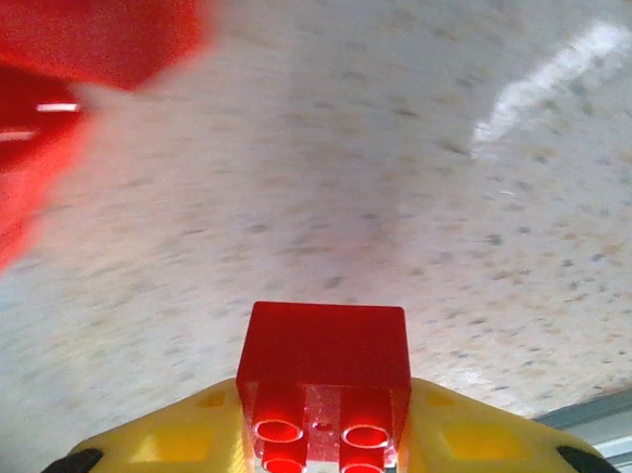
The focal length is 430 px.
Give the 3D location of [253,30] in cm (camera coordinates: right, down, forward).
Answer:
(-1.3, -4.4, 9.1)

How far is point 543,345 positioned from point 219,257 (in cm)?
10.6

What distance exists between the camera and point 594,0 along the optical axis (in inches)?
3.06

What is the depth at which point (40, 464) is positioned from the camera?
272 mm

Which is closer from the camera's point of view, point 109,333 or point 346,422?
point 346,422

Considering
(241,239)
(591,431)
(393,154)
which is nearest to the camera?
(393,154)

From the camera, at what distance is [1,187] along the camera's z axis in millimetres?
88

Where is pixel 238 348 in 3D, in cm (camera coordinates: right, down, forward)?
(-2.9, 4.3, 16.1)

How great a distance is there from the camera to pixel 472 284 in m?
0.123

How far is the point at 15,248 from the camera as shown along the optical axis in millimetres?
142

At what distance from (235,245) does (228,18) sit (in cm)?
6.3

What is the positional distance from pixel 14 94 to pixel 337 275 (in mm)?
90

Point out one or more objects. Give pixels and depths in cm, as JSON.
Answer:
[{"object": "red brick", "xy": [326, 357], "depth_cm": 8.4}]

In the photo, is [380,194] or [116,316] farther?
[116,316]

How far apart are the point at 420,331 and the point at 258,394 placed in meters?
0.073

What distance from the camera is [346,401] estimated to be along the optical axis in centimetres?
8.0

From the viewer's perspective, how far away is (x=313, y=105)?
0.325 feet

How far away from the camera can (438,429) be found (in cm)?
6.7
